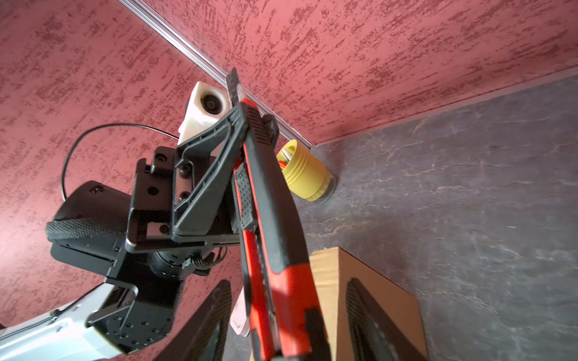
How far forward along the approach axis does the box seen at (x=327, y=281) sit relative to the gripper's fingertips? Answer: About 7.9 centimetres.
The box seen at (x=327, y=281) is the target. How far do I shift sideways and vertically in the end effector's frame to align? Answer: Right by 4.5 centimetres, down by 9.9 centimetres.
